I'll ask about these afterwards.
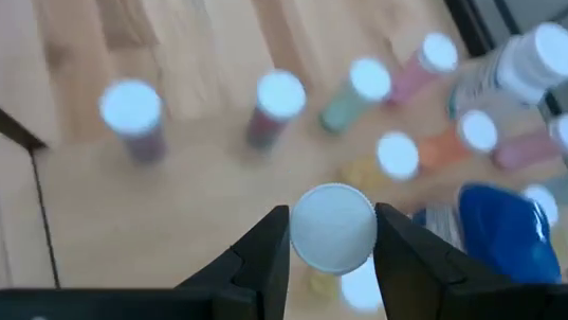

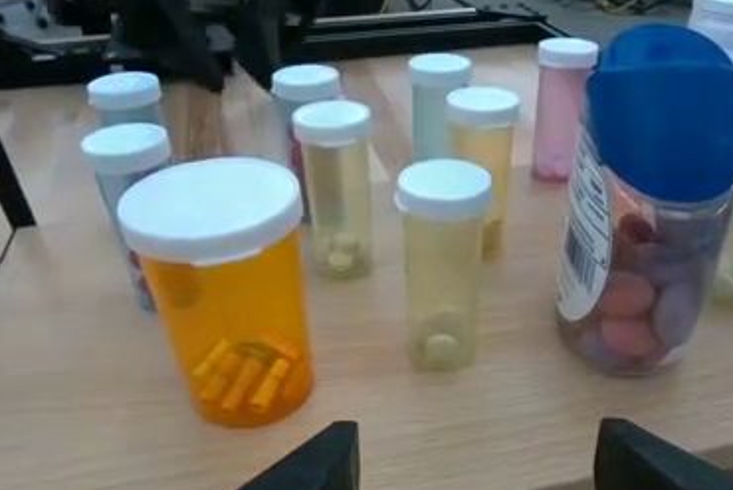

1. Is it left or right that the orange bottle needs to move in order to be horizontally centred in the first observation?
Left
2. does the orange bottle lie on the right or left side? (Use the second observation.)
Left
